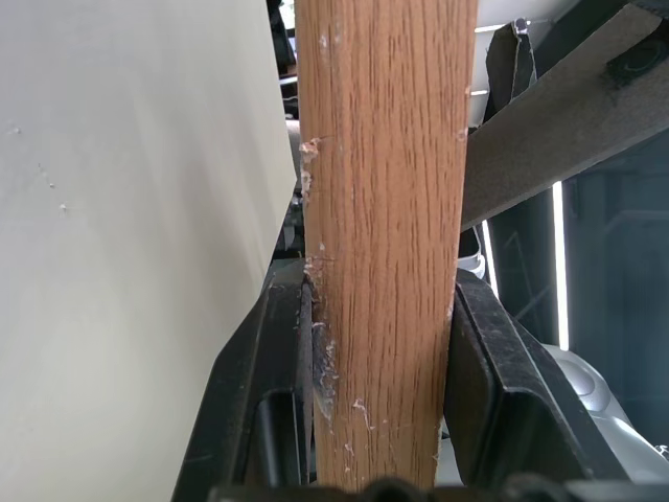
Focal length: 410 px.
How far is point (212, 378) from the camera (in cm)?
6.2
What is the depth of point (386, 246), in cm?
7.2
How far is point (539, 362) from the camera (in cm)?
6.3
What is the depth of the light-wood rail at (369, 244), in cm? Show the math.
Physical span ~ 2.7 cm
Edges: (306, 244), (458, 244)
Span in pixels = 458 - 306 = 152 px
Distance from the camera = focal length * physical span / span in pixels = 410 * 2.7 / 152 = 7.3 cm
